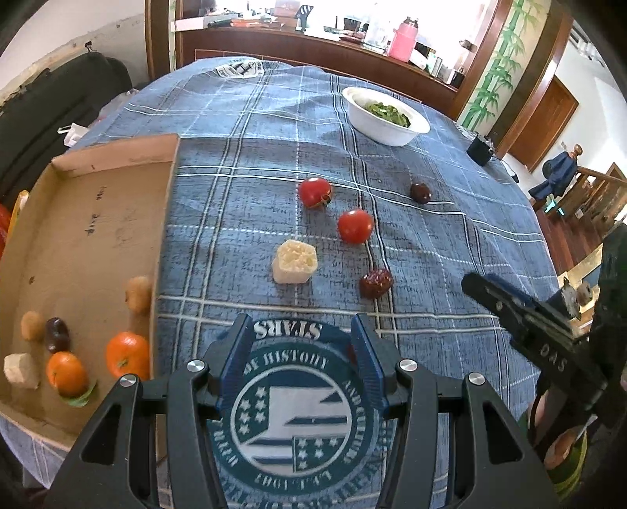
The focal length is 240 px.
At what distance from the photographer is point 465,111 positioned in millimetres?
685

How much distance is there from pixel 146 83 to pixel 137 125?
1.14 metres

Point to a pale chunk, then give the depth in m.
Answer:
(295, 262), 0.176 m

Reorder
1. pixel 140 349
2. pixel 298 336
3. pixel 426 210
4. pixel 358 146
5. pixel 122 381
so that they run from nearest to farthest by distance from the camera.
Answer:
pixel 122 381
pixel 140 349
pixel 298 336
pixel 426 210
pixel 358 146

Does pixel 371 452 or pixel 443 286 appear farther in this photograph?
pixel 443 286

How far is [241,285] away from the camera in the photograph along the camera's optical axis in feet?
0.61

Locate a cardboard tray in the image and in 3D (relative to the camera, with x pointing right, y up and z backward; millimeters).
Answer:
(94, 235), at (-203, 21, -172)

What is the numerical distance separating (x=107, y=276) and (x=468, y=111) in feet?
3.83

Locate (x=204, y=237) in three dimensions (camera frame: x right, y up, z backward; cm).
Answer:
(-8.5, 1.6, -20.0)

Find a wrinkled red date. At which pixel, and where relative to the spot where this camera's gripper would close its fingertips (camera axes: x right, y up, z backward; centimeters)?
(376, 282), offset (6.1, 1.4, -5.7)

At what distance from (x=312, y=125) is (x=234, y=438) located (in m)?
0.38

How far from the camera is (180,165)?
0.794 ft

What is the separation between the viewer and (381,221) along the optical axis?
24.3cm

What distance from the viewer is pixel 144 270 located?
0.17 meters

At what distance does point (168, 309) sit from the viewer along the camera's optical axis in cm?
16.2

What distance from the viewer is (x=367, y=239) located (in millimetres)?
219

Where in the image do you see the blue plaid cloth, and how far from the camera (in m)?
(243, 129), 0.289 m

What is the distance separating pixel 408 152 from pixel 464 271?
8.63 inches

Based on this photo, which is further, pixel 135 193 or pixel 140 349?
pixel 135 193

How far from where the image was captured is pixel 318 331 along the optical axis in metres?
0.18

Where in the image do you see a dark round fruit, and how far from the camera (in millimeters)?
(420, 192), 269 millimeters

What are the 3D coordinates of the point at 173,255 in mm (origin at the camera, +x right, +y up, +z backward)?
(-110, 1, -186)
